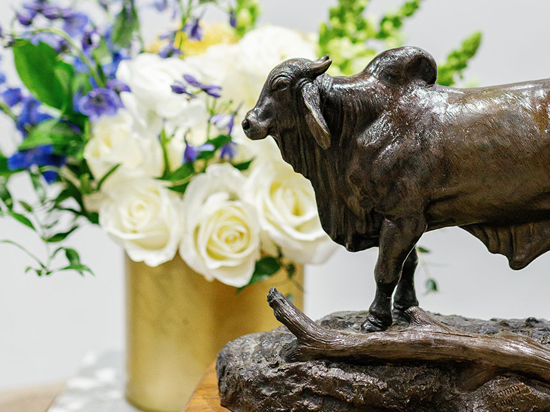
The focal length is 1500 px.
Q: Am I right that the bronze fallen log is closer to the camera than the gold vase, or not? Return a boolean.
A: True
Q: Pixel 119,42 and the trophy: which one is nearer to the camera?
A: The trophy.
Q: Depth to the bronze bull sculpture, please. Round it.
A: 37 in.
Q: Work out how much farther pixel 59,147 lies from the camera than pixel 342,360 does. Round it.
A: 8 in.
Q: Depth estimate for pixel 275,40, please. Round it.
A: 45 in.
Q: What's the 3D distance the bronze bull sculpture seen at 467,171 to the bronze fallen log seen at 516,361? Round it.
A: 5 in.
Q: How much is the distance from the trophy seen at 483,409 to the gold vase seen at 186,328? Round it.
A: 14 in.
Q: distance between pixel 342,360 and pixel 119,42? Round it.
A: 16 in.
